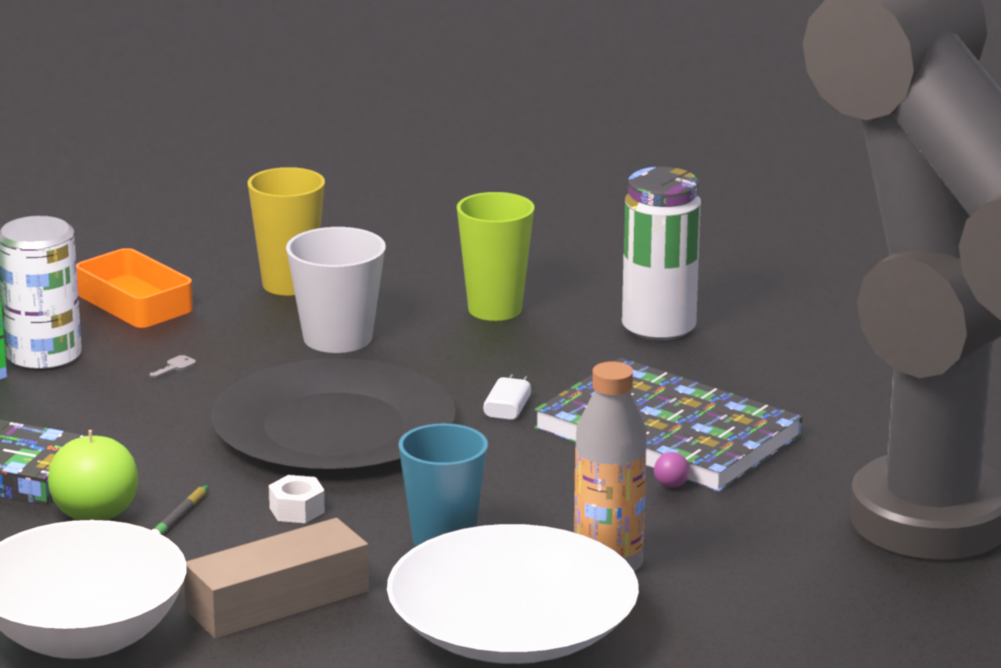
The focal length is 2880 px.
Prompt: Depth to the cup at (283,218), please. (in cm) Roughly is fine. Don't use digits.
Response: Two hundred sixty-two centimetres.

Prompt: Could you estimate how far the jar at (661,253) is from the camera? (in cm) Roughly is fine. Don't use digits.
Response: Two hundred fifty-three centimetres.

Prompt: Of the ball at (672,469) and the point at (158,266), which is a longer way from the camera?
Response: The point at (158,266).

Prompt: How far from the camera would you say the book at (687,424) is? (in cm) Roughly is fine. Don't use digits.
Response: Two hundred thirty-nine centimetres.

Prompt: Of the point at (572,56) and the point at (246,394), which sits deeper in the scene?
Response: The point at (572,56).

